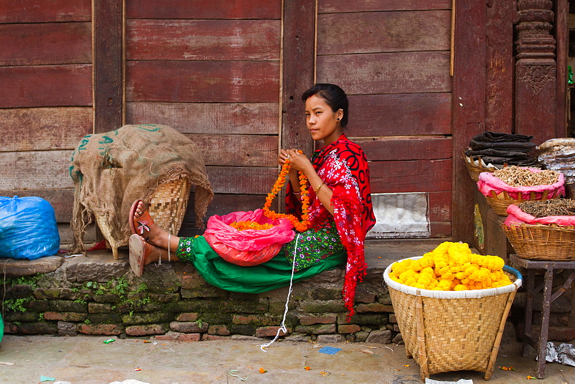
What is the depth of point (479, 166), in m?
3.998
